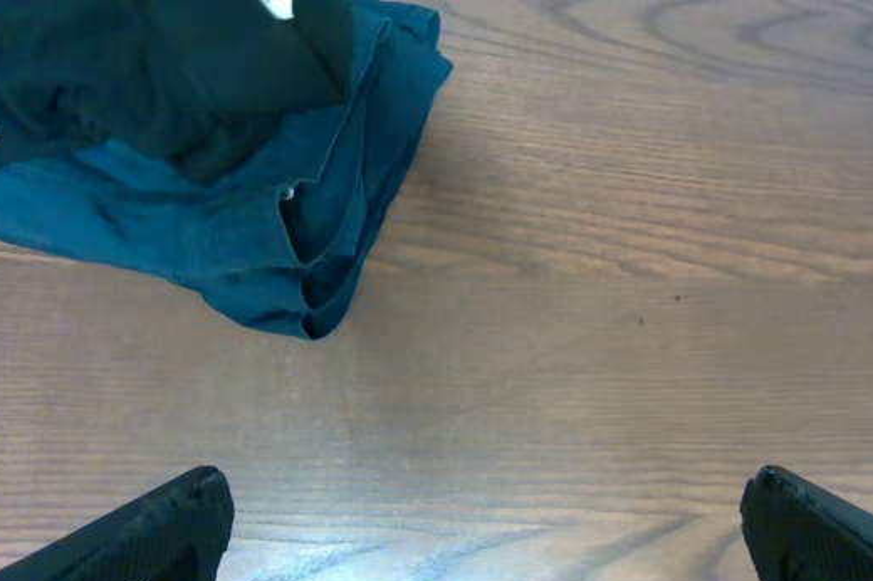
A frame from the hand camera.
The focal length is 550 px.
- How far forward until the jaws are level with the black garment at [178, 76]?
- It's 237 mm.
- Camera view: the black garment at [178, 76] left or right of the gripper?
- Going by the photo, left.
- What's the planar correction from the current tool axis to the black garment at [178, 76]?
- It's 164 mm to the left and 54 mm up.
